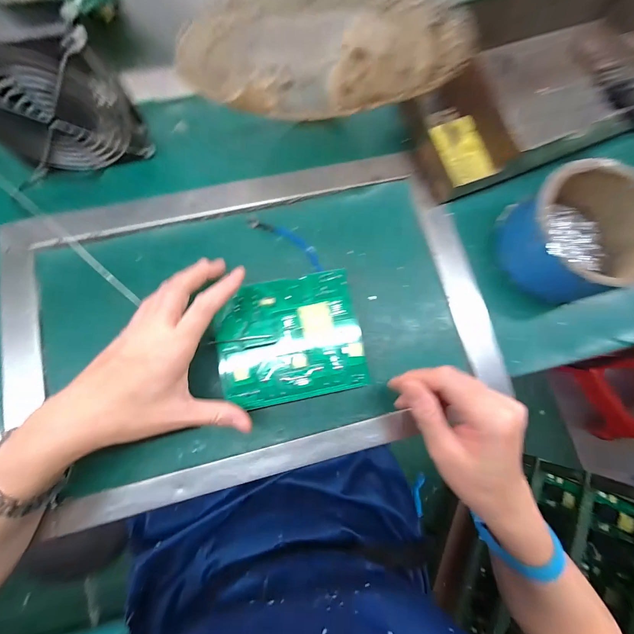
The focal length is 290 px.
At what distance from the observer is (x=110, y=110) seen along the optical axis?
0.861 feet

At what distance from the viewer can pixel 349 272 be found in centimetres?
31.4

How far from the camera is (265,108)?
1.006ft

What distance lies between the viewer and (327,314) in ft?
0.915

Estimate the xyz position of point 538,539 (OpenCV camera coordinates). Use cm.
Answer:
(16.7, 16.9, 22.1)

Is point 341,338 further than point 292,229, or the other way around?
point 292,229

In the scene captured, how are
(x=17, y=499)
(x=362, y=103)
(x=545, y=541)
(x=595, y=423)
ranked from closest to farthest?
1. (x=17, y=499)
2. (x=545, y=541)
3. (x=362, y=103)
4. (x=595, y=423)

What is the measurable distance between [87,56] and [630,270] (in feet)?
1.656

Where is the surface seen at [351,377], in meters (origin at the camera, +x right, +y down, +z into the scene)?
(0.032, 0.056, 0.268)

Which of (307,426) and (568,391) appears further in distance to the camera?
(568,391)

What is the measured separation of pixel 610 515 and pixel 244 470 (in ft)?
2.381

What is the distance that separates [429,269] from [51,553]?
174.5 centimetres

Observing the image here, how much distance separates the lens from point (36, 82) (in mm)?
231

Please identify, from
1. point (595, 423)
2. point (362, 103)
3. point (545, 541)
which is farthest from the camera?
point (595, 423)

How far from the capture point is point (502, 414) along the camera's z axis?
0.194 meters

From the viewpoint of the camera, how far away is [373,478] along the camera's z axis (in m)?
0.405

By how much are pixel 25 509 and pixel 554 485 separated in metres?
0.920

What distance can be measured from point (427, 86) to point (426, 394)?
0.275 metres

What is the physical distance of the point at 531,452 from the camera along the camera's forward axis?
1146 millimetres

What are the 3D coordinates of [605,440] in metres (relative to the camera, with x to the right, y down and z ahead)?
(0.929, 0.398, 0.948)

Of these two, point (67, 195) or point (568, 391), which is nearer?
point (67, 195)

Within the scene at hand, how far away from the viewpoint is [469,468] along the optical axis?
0.673 ft

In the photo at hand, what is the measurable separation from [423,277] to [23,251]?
40.5cm
